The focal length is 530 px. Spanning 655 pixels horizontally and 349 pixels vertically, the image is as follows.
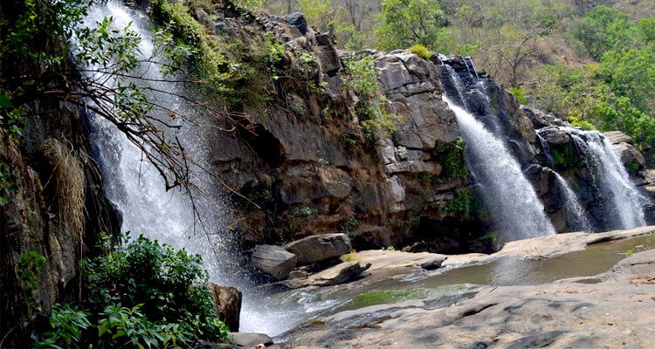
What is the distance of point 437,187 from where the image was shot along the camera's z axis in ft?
69.7

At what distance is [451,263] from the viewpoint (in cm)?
1499

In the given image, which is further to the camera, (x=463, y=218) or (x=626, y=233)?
(x=463, y=218)

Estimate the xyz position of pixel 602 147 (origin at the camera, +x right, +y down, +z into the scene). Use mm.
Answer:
(14767, -1479, 28375)

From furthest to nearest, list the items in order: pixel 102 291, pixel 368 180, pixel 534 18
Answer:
pixel 534 18 > pixel 368 180 > pixel 102 291

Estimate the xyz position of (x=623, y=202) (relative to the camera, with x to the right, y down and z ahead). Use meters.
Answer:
(15.29, 1.47, 27.30)

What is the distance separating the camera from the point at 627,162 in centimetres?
2834

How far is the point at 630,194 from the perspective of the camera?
27531 mm

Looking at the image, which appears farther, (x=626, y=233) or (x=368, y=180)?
(x=368, y=180)

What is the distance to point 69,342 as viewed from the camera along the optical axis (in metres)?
4.20

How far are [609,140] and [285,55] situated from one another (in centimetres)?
2198

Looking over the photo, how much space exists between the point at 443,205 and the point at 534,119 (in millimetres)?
10901

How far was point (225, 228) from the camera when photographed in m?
14.0

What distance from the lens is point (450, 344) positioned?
17.2ft

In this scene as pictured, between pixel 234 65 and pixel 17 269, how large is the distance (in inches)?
435

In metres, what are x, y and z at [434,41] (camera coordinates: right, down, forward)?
(7.14, -8.89, 35.22)

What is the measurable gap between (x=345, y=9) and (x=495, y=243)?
84.9 ft

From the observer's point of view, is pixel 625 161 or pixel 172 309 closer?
pixel 172 309

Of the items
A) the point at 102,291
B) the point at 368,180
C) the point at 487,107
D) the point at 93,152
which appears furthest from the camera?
the point at 487,107

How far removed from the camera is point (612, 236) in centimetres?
1545

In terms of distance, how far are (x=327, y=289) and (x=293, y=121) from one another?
19.8ft

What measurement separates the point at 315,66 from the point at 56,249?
1341 cm

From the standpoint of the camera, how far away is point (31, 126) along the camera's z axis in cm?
616
